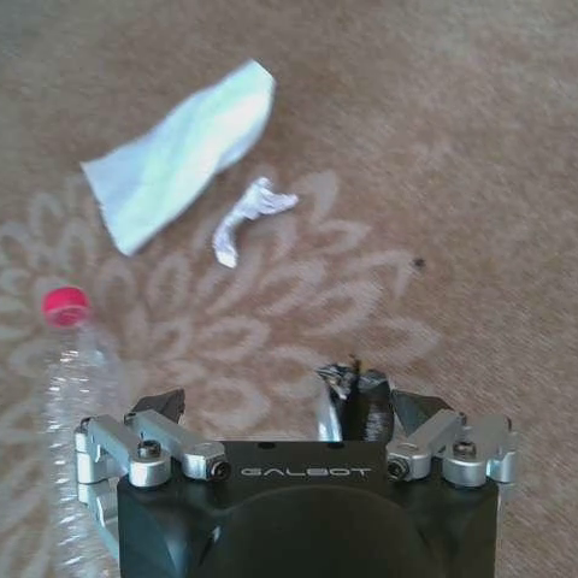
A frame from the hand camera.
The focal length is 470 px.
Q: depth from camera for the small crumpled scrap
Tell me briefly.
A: 375 mm or so.
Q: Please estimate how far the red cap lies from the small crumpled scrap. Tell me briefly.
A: Straight line: 162 mm.
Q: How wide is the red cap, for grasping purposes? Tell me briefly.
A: Probably around 33 mm.
